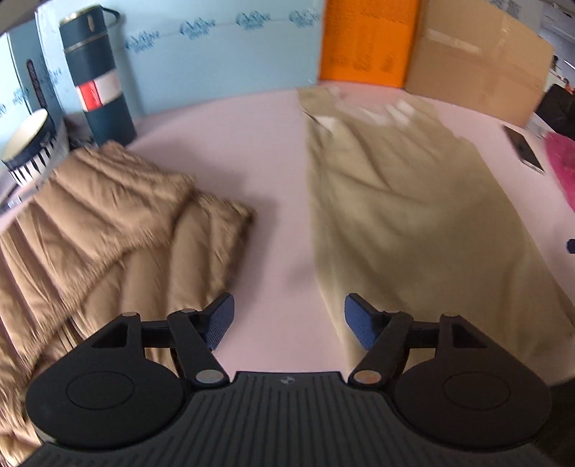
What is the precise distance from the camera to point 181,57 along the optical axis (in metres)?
0.298

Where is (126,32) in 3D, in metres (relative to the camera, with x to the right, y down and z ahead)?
(-0.217, -0.274, 0.231)

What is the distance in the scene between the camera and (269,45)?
0.329 metres

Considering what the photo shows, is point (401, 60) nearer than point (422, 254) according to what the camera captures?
No

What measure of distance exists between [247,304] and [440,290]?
7.16 inches

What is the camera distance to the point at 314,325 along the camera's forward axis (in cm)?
21.5

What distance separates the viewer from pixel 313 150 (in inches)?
13.94

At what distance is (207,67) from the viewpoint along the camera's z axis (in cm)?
32.5

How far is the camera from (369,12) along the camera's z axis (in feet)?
1.093

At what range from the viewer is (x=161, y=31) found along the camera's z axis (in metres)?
0.254

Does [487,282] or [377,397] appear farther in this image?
[487,282]

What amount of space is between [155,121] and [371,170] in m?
0.336

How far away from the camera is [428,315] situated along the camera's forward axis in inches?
8.34

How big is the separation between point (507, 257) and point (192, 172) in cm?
41.5

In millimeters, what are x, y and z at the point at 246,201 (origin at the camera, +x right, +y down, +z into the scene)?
(-48, -40, 299)

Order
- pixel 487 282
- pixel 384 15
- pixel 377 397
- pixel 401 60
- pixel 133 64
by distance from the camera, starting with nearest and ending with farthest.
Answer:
1. pixel 377 397
2. pixel 487 282
3. pixel 133 64
4. pixel 384 15
5. pixel 401 60

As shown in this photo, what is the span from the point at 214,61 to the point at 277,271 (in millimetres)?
313

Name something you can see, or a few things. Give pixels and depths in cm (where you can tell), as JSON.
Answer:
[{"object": "striped cup", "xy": [31, 147]}, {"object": "bare pink tabletop", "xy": [252, 151], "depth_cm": 35.8}, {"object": "tan quilted garment", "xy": [119, 230], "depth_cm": 20.4}, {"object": "orange box", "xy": [367, 40], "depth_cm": 37.9}, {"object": "dark flask", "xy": [95, 75], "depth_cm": 21.2}, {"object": "khaki trousers", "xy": [403, 216], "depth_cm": 28.0}]
